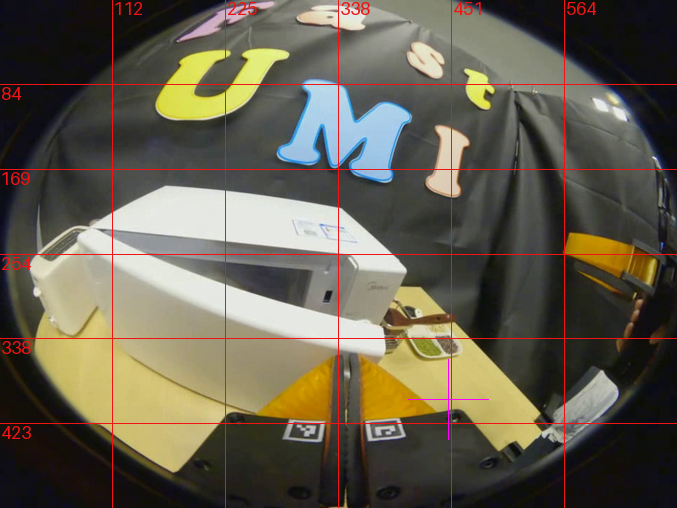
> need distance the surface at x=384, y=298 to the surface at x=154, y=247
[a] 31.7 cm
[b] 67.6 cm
a
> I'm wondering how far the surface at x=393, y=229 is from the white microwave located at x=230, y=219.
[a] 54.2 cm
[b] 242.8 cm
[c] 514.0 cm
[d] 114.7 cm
a
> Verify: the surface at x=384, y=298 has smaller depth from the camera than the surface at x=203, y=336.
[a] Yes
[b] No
b
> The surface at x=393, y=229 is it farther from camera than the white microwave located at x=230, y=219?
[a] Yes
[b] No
a
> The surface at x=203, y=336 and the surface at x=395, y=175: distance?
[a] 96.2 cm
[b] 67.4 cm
b
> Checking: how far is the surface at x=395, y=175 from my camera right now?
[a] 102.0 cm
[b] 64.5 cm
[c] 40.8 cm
b
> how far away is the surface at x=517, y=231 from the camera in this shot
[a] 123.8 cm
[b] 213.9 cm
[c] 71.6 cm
c
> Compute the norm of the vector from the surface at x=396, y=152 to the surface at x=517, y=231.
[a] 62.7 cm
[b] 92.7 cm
a
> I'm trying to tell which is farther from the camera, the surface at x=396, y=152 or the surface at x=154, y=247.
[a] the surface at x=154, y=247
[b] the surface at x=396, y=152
b
